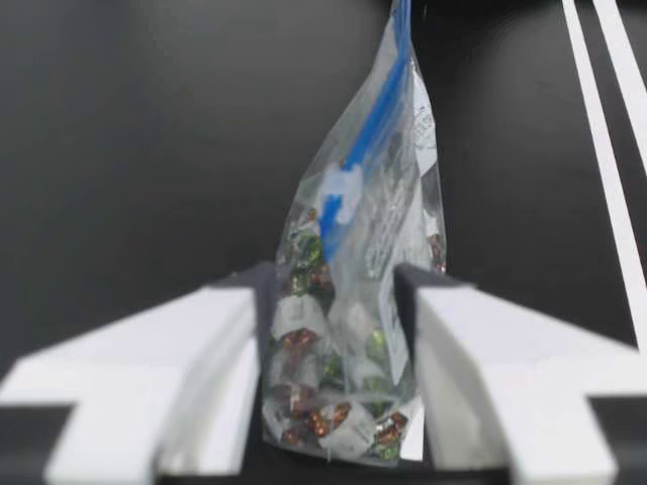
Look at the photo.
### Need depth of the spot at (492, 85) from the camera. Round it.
47 cm

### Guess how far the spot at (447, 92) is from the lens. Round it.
47 cm

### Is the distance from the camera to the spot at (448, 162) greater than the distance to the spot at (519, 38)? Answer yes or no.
No

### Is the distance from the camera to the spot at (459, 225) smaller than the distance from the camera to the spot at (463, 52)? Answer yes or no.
Yes

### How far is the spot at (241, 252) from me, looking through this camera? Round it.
36 cm

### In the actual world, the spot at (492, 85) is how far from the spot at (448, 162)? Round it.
9 cm

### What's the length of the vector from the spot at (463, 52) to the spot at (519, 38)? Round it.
5 cm

